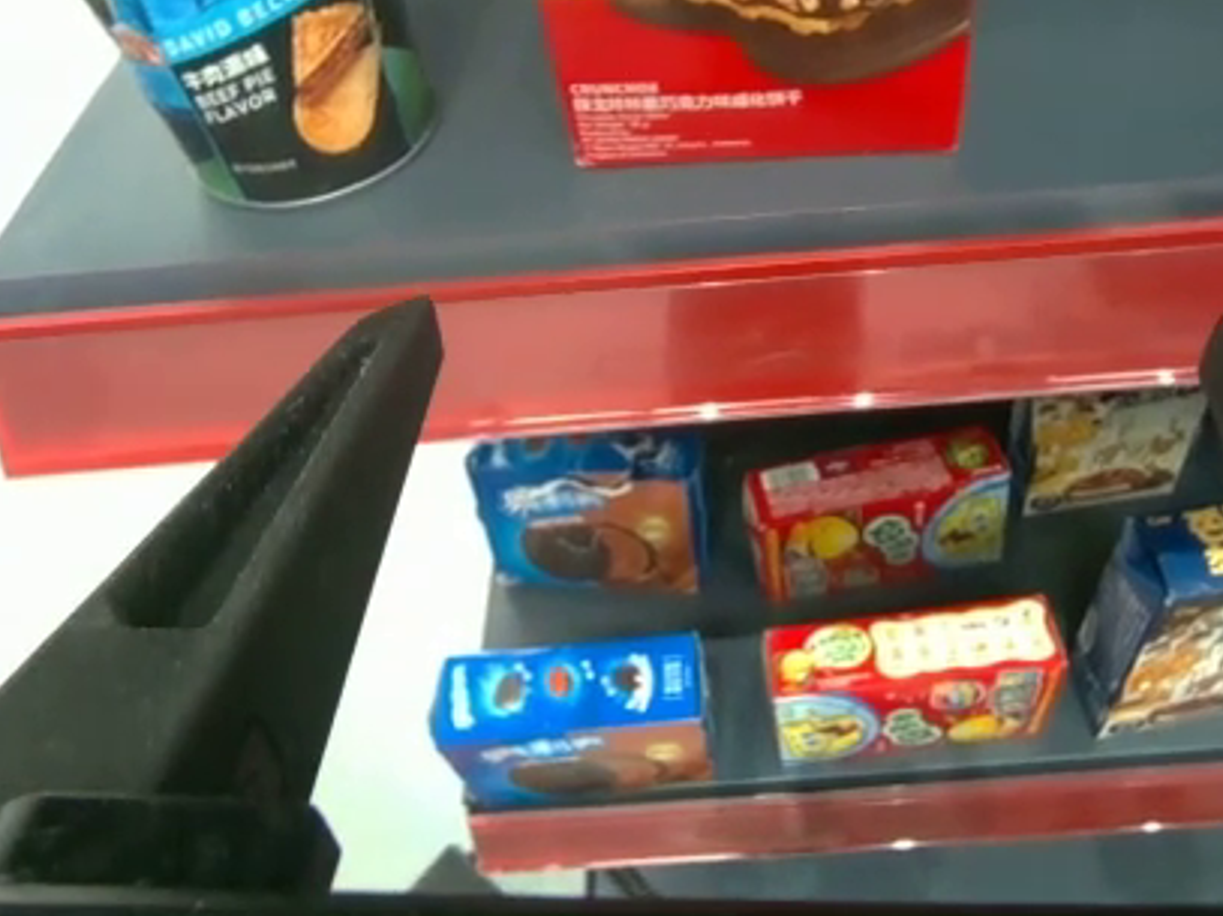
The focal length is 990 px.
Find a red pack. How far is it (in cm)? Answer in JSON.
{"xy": [945, 674], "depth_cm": 47.6}
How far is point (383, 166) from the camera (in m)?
0.252
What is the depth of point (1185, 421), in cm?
57.4
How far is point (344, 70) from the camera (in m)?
0.234
